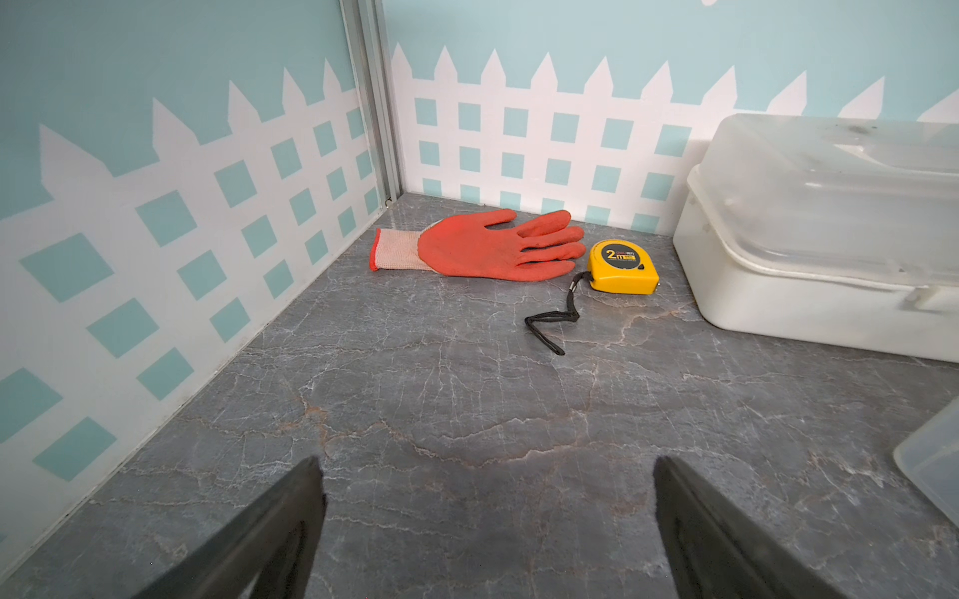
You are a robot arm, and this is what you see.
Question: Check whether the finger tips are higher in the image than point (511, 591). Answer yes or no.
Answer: Yes

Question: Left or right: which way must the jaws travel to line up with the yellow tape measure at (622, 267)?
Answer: Right

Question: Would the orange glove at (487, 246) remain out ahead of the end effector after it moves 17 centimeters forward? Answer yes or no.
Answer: Yes

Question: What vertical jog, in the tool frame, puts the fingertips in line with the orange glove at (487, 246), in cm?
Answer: 3.2 centimeters down

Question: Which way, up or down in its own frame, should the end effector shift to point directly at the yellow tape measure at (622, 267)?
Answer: Down

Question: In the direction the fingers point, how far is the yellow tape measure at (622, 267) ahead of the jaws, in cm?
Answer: 22.4 centimeters

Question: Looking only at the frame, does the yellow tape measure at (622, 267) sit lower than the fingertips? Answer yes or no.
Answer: No

